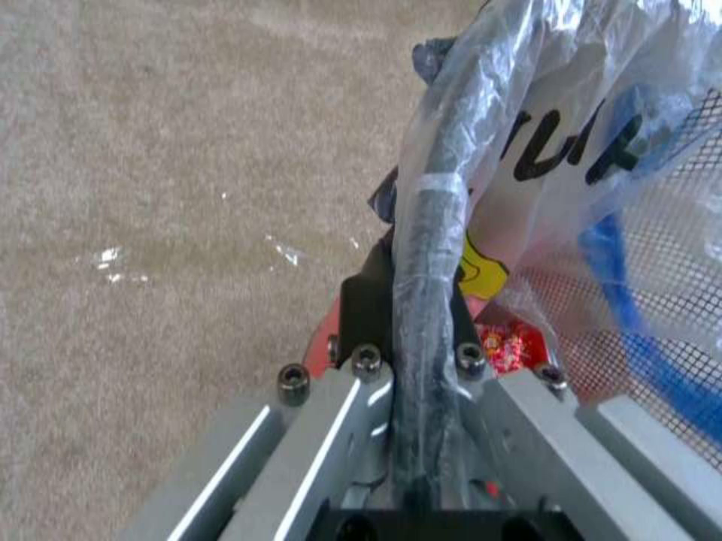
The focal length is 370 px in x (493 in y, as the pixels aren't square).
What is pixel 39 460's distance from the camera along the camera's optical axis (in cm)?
32.9

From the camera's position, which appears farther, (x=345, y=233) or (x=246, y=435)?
(x=345, y=233)

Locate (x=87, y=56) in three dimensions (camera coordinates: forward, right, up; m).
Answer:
(0.506, -0.376, 0.219)

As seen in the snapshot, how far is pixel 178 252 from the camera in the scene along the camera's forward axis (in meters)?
0.433

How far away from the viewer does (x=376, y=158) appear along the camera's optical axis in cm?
56.3

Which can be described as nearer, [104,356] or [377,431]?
[377,431]

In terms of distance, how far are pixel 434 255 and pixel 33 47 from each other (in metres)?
0.635

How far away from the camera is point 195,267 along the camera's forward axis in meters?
0.431

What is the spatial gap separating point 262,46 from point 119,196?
0.939ft

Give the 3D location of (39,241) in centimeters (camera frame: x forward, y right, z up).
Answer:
(39.9, -35.0, 2.1)

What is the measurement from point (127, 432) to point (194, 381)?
6.7 centimetres

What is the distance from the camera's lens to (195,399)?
14.92 inches

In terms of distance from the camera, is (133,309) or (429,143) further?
(133,309)

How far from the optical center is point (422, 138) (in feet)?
0.379

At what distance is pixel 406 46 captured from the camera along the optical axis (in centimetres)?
68.1

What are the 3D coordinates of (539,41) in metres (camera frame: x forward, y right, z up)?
(0.115, 0.057, 0.053)

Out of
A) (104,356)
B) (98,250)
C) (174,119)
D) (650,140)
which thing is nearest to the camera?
(650,140)

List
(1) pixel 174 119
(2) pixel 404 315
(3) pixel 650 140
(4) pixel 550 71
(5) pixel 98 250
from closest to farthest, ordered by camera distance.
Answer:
(2) pixel 404 315, (4) pixel 550 71, (3) pixel 650 140, (5) pixel 98 250, (1) pixel 174 119

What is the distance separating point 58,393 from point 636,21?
471 millimetres

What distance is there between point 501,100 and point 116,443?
397 millimetres

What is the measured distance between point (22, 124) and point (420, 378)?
0.570 meters

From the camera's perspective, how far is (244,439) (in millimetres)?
79

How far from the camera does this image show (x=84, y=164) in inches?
17.53
